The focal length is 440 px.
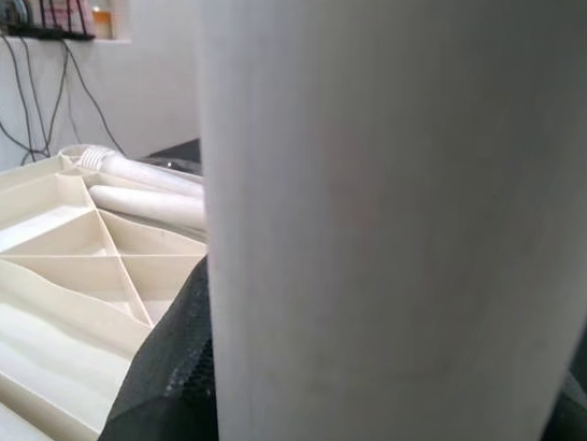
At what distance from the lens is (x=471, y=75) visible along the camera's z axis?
0.143ft

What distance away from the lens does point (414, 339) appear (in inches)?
2.19

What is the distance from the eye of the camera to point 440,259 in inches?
2.02

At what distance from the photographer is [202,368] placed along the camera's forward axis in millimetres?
65

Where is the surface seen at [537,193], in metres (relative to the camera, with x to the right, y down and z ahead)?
(0.027, -0.003, 0.049)

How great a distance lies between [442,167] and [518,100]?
1.0 centimetres

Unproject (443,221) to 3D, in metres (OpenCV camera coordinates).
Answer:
(0.017, 0.000, 0.049)

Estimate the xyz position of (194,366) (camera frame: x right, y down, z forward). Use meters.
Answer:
(-0.015, 0.022, 0.065)

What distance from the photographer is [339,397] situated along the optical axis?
60 millimetres

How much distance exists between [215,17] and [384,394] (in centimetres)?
5.1

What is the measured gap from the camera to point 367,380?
5.8 centimetres

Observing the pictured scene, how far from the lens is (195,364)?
6.6 cm

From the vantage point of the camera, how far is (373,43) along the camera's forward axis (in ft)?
0.140

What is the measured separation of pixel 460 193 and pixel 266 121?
0.075ft

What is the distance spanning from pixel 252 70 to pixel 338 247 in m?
0.022

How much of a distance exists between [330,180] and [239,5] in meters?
0.020

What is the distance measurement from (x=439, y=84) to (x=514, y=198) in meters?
0.016

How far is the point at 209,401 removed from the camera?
0.212ft
